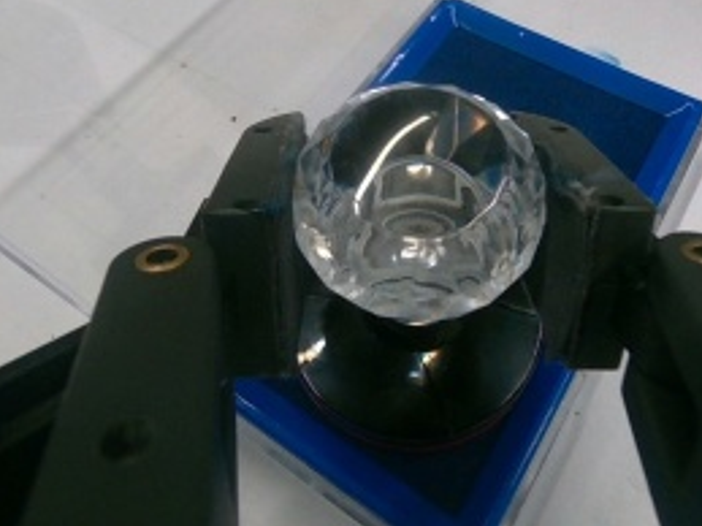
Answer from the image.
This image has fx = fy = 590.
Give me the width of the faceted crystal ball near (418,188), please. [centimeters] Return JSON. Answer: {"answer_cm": 3.7}
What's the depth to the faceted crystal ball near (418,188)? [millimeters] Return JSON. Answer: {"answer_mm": 89}
